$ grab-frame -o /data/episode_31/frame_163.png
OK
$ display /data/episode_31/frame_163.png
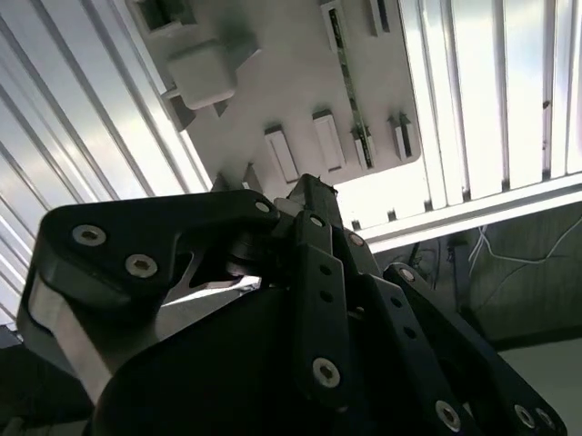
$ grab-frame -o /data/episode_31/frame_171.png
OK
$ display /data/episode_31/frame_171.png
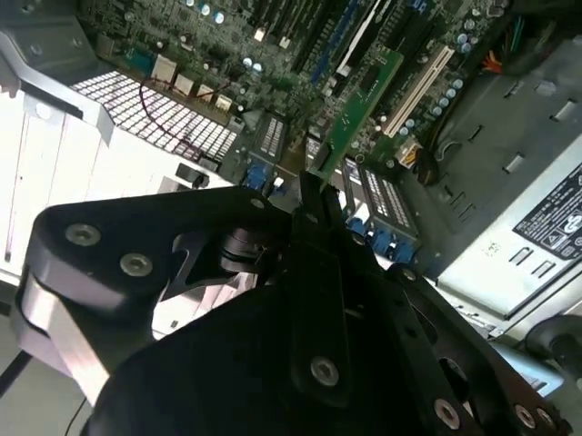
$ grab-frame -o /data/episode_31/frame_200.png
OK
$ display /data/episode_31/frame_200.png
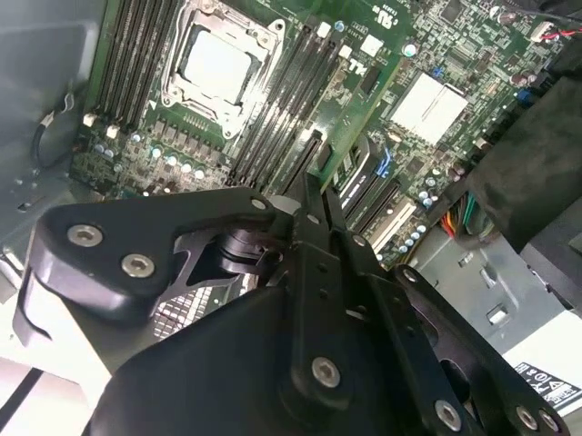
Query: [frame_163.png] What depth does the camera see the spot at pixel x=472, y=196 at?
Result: Approximately 14.8 inches.
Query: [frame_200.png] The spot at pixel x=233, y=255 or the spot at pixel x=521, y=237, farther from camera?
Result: The spot at pixel x=521, y=237.
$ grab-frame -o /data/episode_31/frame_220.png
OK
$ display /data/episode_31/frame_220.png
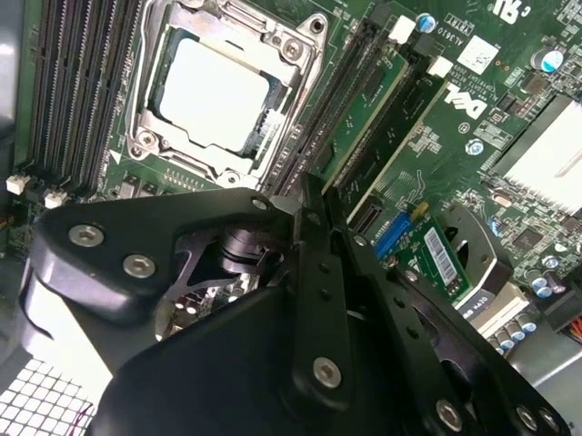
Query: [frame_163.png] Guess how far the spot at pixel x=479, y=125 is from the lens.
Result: Approximately 13.3 inches.
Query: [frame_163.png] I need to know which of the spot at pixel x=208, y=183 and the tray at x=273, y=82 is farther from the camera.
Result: The spot at pixel x=208, y=183.
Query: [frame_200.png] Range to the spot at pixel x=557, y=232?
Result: Approximately 7.8 inches.
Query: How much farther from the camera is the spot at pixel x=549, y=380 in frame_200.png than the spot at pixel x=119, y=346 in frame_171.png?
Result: 6.2 inches.
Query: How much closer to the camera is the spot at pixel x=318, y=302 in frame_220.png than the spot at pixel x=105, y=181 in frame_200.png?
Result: 10.1 inches.
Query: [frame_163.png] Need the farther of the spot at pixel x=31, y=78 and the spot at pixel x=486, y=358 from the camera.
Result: The spot at pixel x=31, y=78.
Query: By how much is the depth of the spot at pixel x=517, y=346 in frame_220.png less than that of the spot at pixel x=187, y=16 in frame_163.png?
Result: 1.9 inches.
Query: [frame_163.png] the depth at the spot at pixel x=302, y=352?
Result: Approximately 2.7 inches.
